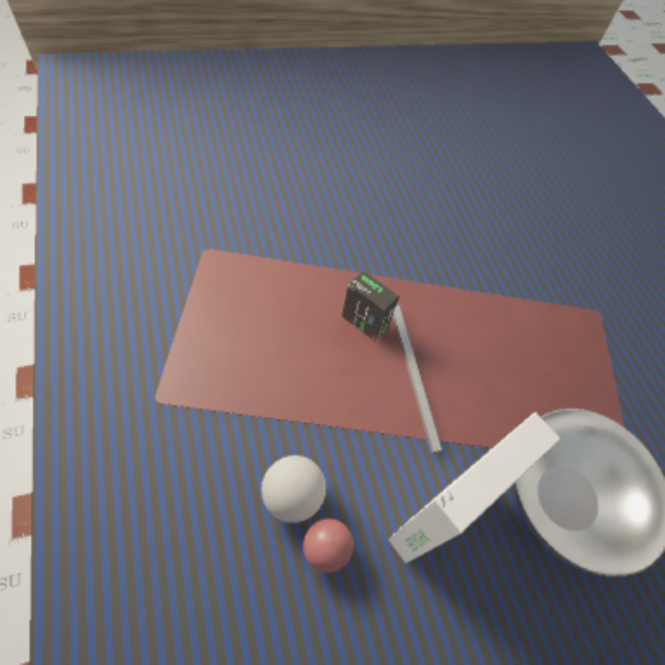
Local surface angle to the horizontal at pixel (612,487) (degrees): 32
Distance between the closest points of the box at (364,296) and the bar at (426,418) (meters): 0.009
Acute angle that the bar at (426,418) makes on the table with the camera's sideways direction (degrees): 80
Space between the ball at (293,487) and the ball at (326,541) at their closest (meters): 0.007
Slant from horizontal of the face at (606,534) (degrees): 31
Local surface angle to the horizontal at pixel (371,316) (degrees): 90
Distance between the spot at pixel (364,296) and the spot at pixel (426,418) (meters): 0.142
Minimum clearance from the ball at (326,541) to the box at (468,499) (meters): 0.036
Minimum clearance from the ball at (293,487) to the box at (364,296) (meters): 0.163
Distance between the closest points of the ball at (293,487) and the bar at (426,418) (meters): 0.118
